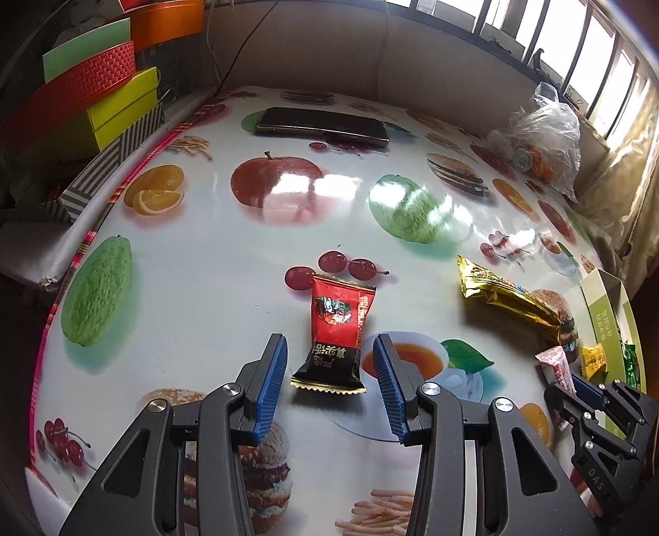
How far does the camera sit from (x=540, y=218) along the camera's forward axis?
0.27 metres

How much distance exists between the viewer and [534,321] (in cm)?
15.2

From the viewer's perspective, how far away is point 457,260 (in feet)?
0.57

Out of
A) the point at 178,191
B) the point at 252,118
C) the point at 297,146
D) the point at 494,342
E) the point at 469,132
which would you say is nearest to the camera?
the point at 494,342

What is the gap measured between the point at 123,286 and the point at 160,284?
0.03m

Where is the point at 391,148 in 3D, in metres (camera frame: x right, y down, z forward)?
(0.078, -0.158, 0.276)

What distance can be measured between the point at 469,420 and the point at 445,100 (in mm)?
559

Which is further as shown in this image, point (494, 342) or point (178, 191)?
point (178, 191)

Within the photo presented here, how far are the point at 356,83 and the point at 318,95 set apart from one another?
0.09 meters

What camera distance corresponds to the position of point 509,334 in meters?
0.16

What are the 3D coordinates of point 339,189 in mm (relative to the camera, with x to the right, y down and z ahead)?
(10, -76, 213)

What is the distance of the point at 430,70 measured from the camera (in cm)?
34.2

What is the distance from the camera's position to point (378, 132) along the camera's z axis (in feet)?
0.90

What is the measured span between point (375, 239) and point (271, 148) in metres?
0.15

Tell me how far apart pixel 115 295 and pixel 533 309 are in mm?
309

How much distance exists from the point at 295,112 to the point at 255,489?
0.38 metres

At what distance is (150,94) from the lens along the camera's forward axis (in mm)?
216

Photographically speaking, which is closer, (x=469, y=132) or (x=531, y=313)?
(x=531, y=313)

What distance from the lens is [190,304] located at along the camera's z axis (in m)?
0.14

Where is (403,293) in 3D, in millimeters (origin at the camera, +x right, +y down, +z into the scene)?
(51, 11, 165)

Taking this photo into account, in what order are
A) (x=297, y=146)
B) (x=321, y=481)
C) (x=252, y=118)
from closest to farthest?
(x=321, y=481) < (x=297, y=146) < (x=252, y=118)

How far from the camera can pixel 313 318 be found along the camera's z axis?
132 millimetres
